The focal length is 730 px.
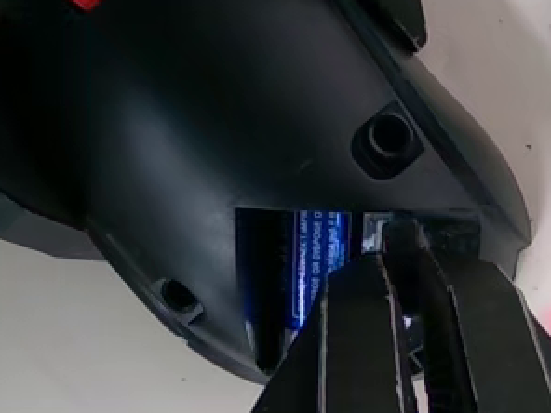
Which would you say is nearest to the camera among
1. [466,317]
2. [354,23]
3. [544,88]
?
[466,317]

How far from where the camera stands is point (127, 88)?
0.356 ft

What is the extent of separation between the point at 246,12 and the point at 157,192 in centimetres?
3.1

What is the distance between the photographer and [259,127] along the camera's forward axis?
0.104 meters

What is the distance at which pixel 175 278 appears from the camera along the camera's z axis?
0.119 metres

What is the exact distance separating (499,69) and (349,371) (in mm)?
72

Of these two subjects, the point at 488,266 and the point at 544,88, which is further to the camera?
the point at 544,88

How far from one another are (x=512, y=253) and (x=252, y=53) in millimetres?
57

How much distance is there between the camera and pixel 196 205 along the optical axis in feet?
0.363

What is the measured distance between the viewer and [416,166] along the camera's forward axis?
0.342 feet

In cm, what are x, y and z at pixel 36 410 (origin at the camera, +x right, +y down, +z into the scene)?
(-5.5, 4.7, 17.0)

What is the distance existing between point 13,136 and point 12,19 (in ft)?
0.060

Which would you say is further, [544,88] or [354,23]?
[544,88]

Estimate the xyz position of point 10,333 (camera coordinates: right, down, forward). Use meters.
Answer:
(-0.059, 0.028, 0.165)

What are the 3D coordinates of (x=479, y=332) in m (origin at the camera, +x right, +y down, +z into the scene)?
(0.020, 0.013, 0.072)

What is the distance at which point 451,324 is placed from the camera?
7.5 centimetres

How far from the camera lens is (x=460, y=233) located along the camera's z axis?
11.4cm

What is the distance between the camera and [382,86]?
0.332 feet

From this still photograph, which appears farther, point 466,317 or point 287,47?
point 287,47

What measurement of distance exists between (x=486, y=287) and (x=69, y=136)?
0.069 metres

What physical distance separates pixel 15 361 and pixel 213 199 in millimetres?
84

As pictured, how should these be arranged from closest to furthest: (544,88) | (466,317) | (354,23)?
(466,317) → (354,23) → (544,88)

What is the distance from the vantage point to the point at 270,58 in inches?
4.01
